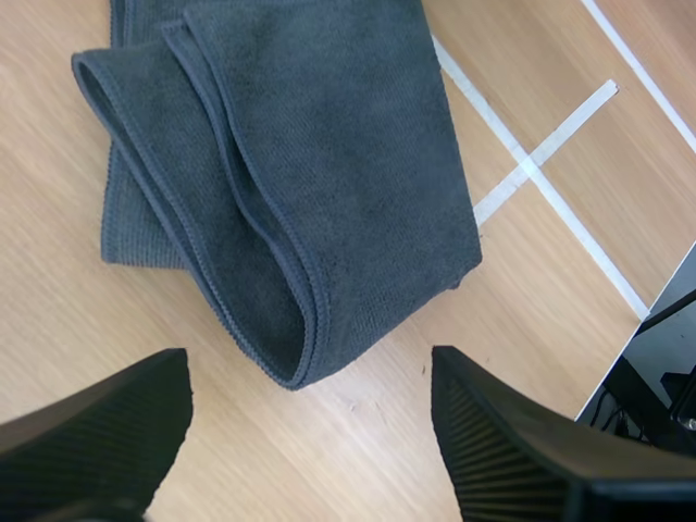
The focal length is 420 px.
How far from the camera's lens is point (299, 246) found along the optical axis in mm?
191

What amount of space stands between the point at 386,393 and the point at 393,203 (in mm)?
107

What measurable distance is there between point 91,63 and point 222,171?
67mm

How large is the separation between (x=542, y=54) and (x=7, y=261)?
1.216ft

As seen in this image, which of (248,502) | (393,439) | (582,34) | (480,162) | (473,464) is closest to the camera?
(473,464)

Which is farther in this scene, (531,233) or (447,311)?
(531,233)

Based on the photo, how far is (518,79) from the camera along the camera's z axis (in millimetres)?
314

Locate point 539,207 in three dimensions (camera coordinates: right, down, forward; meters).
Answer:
(0.131, -0.037, 0.299)

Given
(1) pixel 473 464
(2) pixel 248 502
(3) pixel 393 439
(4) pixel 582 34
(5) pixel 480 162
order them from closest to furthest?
(1) pixel 473 464 → (2) pixel 248 502 → (3) pixel 393 439 → (5) pixel 480 162 → (4) pixel 582 34

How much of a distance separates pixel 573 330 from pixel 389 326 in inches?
6.07

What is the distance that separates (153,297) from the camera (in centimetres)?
21.0

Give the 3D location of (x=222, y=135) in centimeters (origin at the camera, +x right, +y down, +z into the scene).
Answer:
(-6.3, -5.8, 19.8)

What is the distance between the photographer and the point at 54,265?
19.8 centimetres

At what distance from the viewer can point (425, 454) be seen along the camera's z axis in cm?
24.1

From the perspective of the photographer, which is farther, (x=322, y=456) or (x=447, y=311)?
(x=447, y=311)

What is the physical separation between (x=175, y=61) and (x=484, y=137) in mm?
200

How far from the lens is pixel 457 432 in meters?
0.095

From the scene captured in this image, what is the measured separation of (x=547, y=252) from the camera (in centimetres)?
29.4

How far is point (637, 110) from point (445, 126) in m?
0.212

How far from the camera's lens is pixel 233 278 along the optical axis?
0.200 meters

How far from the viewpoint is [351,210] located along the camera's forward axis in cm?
21.5

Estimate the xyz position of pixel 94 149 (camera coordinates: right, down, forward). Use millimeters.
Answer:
(-133, -55, 212)

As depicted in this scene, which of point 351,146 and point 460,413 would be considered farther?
point 351,146
